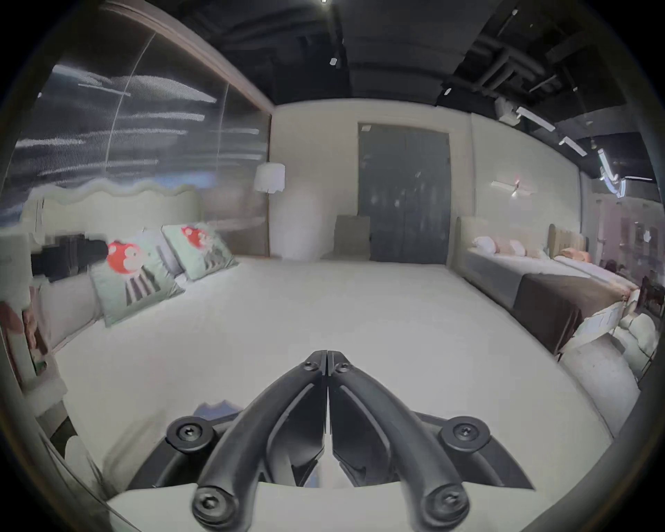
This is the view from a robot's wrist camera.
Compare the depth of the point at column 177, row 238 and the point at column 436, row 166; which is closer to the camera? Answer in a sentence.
From the camera's viewpoint, the closer of the point at column 177, row 238 and the point at column 436, row 166 is the point at column 177, row 238.
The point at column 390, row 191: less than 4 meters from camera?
yes
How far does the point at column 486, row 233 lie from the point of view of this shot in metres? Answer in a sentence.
The depth of the point at column 486, row 233 is 2.31 meters.
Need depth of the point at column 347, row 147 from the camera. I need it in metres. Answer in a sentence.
The point at column 347, row 147 is at a depth of 2.53 meters.
